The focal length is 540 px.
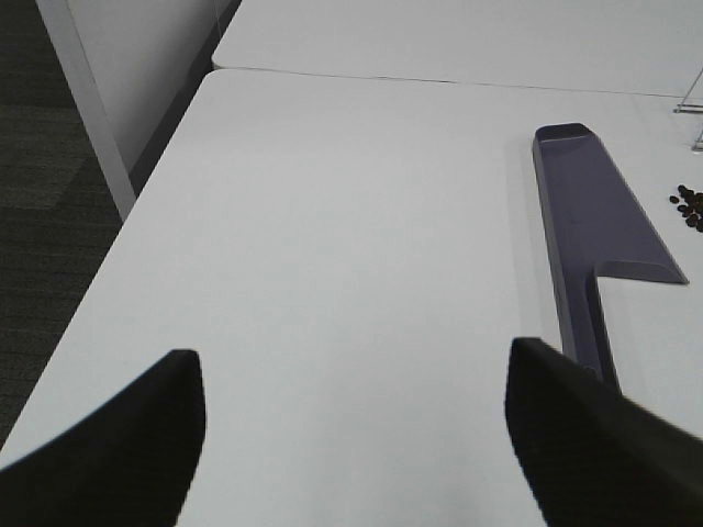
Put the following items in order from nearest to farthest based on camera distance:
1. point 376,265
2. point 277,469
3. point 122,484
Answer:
point 122,484
point 277,469
point 376,265

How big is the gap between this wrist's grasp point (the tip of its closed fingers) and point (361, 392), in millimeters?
282

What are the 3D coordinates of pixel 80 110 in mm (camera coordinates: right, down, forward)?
(-288, -139, 586)

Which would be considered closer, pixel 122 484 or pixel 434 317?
pixel 122 484

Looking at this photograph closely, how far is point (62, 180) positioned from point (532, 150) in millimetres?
1503

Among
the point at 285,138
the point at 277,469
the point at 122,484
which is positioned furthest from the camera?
the point at 285,138

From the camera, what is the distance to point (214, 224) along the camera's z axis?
19.80 inches

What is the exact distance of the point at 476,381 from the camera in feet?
1.31

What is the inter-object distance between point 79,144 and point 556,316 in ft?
5.62

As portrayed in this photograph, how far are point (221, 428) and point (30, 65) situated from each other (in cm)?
217.3

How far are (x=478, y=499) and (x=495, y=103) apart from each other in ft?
1.44

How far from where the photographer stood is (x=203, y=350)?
1.360ft

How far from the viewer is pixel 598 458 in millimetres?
83

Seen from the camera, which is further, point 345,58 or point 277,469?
point 345,58

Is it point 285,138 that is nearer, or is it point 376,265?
point 376,265

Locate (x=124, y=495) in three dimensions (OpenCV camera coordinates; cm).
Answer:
(-3.4, 3.8, 8.2)

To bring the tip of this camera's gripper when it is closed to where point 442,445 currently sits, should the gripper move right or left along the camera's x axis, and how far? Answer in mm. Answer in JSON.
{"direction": "right", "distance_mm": 62}

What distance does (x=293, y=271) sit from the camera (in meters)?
0.47

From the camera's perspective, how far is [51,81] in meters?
1.99

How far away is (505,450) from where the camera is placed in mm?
365

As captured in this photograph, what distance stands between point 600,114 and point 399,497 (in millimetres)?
479

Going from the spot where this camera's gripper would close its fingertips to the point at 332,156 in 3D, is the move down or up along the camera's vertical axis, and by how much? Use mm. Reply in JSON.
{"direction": "up", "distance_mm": 119}

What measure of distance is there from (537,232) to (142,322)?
0.35m

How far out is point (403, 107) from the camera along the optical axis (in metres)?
0.63

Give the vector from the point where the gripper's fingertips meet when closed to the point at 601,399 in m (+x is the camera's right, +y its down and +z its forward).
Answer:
(0.042, -0.005, -0.030)

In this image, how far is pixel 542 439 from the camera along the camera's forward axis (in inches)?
4.05

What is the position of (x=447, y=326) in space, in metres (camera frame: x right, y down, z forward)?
(0.078, 0.069, 0.430)
